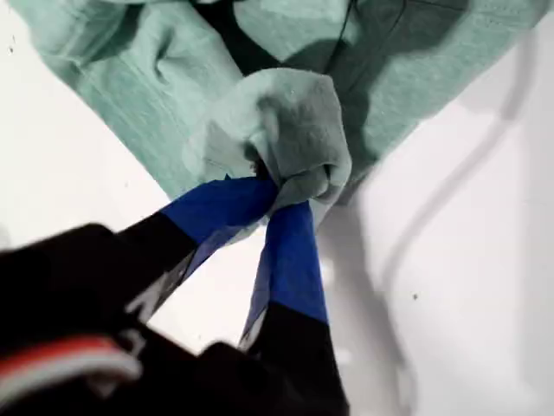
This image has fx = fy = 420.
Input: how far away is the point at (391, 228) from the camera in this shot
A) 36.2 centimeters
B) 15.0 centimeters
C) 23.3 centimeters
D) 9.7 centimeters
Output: C
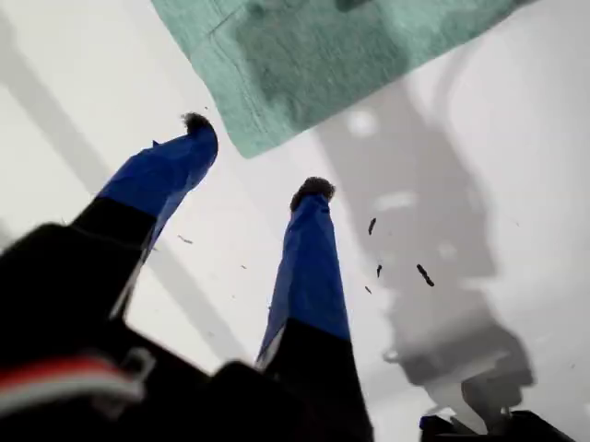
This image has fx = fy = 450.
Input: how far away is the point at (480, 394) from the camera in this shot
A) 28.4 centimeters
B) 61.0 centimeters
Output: A
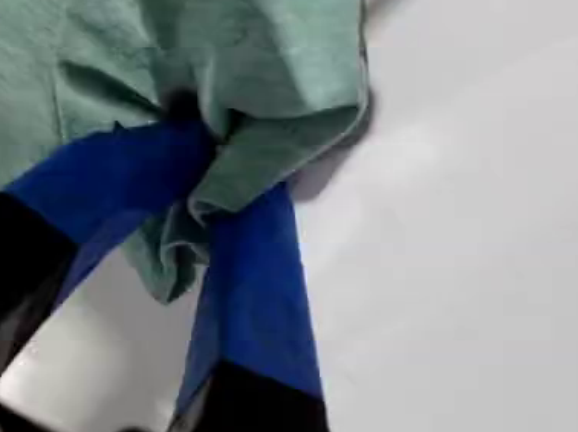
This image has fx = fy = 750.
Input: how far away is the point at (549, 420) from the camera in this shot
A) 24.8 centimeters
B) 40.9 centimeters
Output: A
